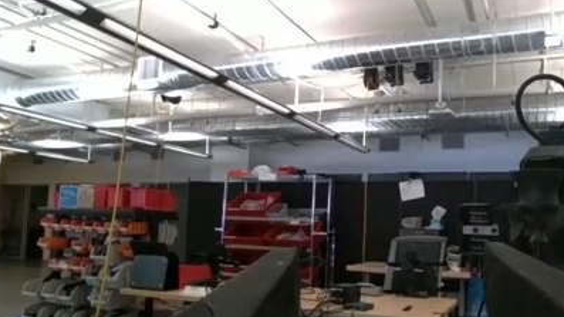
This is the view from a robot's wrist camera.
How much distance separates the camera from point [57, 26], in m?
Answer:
I'd estimate 4.402 meters.
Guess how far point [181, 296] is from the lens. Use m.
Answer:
I'd estimate 2.604 meters.
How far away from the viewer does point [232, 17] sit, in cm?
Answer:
It's roughly 400.6 centimeters from the lens.
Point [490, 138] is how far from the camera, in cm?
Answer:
499.0 centimeters.
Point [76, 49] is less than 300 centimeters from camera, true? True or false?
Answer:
false
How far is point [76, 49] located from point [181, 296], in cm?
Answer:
approx 313.4 centimeters
